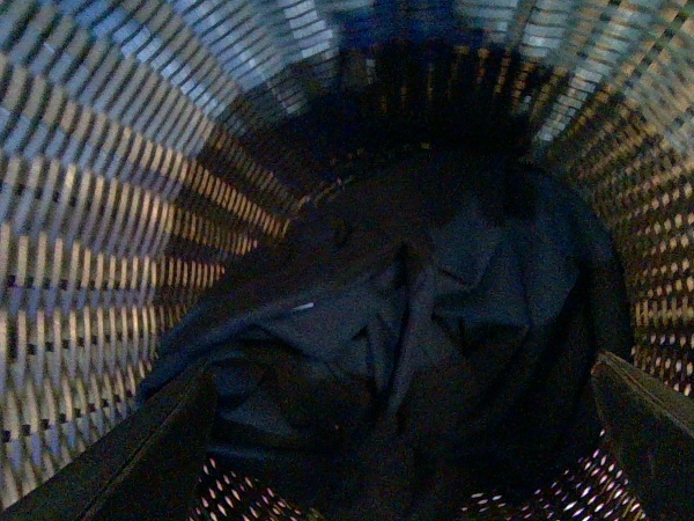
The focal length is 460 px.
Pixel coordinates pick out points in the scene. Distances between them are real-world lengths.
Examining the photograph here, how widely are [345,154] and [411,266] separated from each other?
0.160m

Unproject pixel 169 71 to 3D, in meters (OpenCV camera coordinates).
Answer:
(-0.107, -0.114, 0.279)

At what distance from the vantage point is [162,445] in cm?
8.0

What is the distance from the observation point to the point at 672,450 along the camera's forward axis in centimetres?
7.5

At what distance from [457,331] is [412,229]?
2.96 inches

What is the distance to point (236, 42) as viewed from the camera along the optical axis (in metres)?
0.292

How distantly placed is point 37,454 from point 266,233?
0.231 m

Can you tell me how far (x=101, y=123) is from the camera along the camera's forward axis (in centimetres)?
25.7

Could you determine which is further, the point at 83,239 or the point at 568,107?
the point at 568,107

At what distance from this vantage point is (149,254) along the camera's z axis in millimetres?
316

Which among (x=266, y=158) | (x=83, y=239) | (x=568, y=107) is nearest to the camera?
(x=83, y=239)

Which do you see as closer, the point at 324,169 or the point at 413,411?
the point at 413,411

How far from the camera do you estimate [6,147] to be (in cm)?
21.5

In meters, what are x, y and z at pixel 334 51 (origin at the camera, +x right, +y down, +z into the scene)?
(-0.008, -0.146, 0.322)

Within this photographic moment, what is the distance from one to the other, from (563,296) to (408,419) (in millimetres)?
134

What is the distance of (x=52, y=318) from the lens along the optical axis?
246 millimetres

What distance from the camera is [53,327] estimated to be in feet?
0.809

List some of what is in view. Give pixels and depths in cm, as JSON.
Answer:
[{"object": "woven basket", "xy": [89, 212], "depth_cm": 26.7}]
